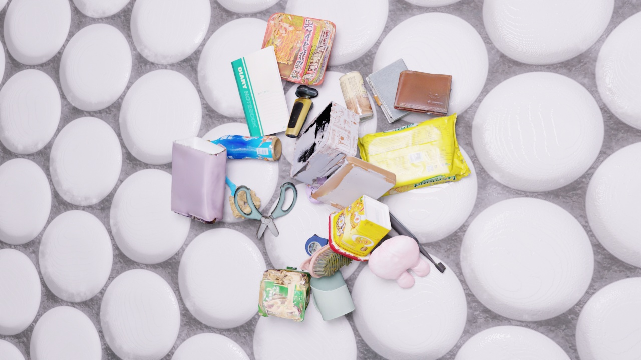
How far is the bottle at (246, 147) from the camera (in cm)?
121.0
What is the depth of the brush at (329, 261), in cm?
108.4
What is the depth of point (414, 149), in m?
1.046
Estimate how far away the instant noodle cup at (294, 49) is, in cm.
116.6
